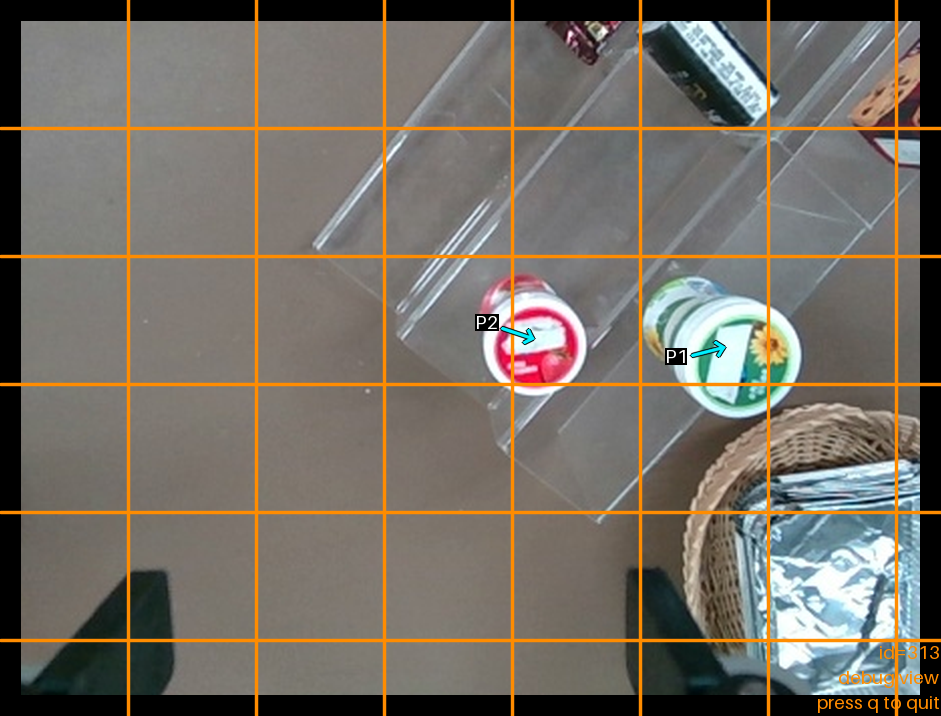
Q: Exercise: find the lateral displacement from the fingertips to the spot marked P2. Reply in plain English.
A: Should be 0.052 m to the right.
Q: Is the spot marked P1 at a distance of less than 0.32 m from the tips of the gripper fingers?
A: yes
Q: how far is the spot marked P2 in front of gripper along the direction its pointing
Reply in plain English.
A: Roughly 0.260 m.
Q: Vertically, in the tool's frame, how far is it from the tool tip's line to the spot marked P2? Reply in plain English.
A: I'd say 0.004 m up.
